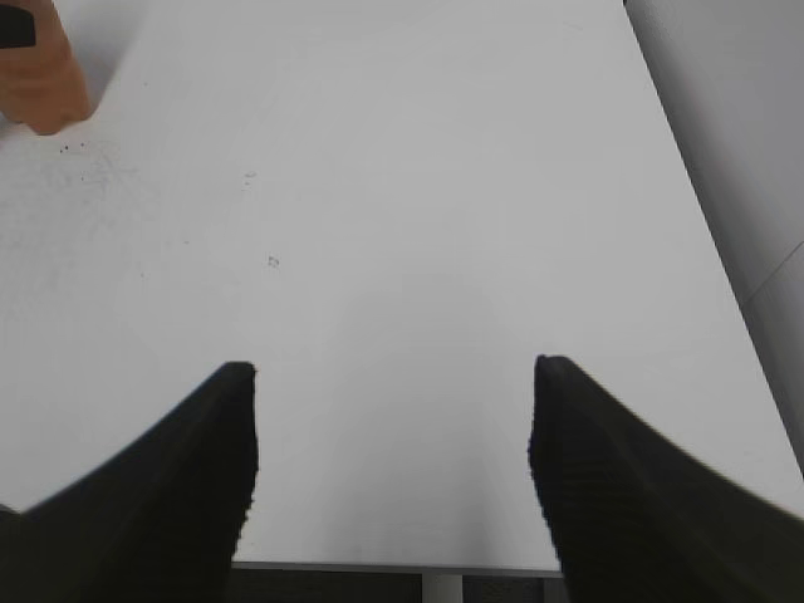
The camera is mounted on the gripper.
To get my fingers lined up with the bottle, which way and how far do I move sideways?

24.7 cm to the left

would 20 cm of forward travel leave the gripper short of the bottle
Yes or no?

yes

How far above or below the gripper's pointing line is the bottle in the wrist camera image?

1.4 cm up

